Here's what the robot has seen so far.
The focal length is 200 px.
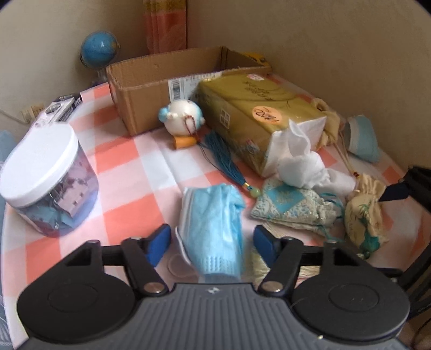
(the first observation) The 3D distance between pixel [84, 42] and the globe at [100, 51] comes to 132 millimeters.
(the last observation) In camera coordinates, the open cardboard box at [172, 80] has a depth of 216 millimeters.
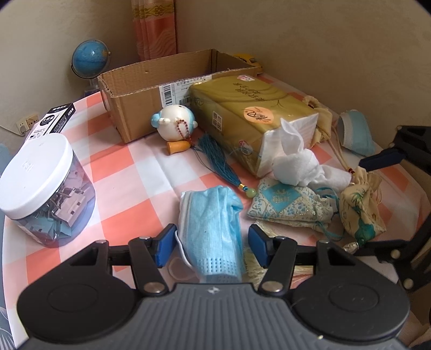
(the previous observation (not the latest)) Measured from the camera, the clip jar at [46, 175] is 116 millimeters away.
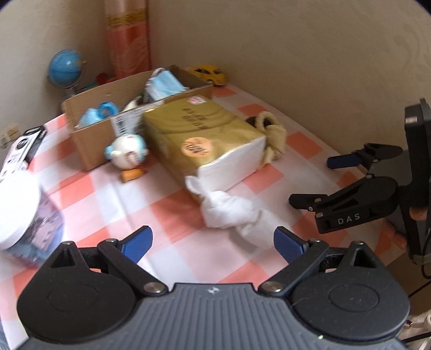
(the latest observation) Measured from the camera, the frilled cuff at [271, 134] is 267 millimeters away.
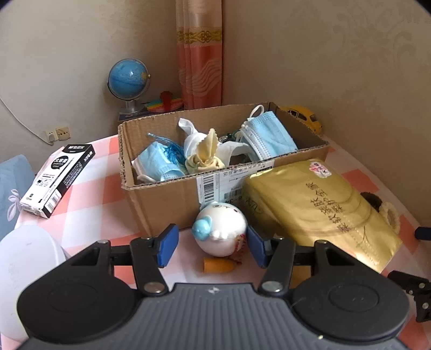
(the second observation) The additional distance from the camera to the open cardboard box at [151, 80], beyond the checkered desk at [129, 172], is 106 millimeters.
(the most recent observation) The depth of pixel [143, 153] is 236 millimeters.
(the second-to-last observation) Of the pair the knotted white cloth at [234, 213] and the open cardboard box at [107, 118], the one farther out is the open cardboard box.
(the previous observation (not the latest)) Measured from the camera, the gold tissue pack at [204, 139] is 204 millimeters away.
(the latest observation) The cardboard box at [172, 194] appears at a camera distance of 156 millimeters.
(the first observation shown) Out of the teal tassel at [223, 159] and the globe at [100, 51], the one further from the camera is the globe.
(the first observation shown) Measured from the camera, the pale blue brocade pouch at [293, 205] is 165 millimeters away.
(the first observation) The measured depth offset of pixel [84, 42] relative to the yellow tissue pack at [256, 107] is 482 millimeters.
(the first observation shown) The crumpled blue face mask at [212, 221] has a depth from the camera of 134 millimeters.
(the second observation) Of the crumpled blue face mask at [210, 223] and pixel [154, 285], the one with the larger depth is the crumpled blue face mask at [210, 223].
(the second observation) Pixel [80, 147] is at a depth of 249 millimeters.
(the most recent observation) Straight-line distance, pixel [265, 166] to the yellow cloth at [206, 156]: 56 millimeters.
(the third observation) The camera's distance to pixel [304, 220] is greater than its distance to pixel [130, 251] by 109 millimeters.
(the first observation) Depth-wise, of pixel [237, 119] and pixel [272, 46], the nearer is pixel [237, 119].
